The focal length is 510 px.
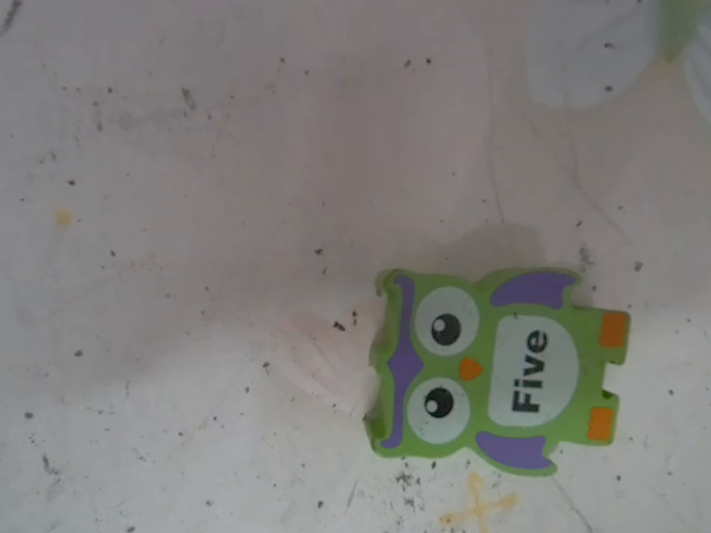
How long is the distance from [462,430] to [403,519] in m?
0.040

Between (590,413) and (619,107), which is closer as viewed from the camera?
(590,413)

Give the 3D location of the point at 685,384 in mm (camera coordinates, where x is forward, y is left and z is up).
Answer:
(161, -106, -37)

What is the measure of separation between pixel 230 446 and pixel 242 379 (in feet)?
0.065

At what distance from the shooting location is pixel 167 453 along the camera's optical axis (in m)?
0.146

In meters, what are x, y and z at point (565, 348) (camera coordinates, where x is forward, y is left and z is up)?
(0.138, -0.058, -0.022)

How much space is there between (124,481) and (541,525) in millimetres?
133

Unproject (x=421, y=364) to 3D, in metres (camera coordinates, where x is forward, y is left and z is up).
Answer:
(0.135, -0.018, -0.026)

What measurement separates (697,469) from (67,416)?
20.1 centimetres

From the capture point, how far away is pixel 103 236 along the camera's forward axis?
0.145 meters

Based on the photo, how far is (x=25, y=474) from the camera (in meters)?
0.142

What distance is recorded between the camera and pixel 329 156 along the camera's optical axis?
5.96 inches

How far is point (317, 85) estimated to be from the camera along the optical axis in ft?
0.496

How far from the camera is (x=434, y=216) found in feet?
0.505

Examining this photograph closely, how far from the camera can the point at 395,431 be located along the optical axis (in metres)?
0.134

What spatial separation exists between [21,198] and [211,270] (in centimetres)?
5.5

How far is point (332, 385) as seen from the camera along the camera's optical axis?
15.1cm

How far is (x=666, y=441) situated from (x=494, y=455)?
67 millimetres

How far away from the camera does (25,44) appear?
0.145m
